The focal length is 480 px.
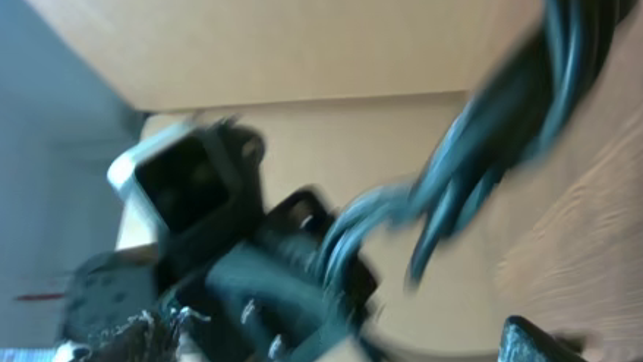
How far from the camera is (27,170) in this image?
2.079 metres

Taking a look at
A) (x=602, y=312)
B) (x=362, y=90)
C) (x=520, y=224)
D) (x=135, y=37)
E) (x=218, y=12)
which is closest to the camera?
(x=602, y=312)

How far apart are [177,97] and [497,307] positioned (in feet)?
2.550

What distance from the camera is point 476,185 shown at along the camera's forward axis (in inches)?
4.20

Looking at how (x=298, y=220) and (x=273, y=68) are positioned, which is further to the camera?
(x=273, y=68)

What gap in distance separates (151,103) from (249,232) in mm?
872

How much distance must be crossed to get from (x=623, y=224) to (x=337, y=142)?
70.5cm

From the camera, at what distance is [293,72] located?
93.5 centimetres

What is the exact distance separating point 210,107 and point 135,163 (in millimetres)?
870

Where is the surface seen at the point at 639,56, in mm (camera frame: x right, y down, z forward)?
(237, -93, 338)

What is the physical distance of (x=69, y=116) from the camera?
7.286 feet

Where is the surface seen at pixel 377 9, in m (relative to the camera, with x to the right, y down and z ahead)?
(0.093, -0.284, 0.774)

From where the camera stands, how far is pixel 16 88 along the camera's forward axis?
199.0cm

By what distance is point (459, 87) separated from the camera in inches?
39.08

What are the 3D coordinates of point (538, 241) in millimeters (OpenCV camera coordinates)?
(292, 80, 628)

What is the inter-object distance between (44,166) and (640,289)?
2.320m

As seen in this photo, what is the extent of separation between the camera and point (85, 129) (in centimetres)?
230.0

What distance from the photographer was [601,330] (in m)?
0.458

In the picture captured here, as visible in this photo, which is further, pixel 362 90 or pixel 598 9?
pixel 362 90

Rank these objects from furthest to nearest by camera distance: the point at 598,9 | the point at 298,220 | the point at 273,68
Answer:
the point at 273,68 → the point at 298,220 → the point at 598,9

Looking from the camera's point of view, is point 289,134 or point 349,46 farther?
point 289,134

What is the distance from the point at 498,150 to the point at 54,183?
8.013 feet

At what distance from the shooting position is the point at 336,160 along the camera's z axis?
1038mm
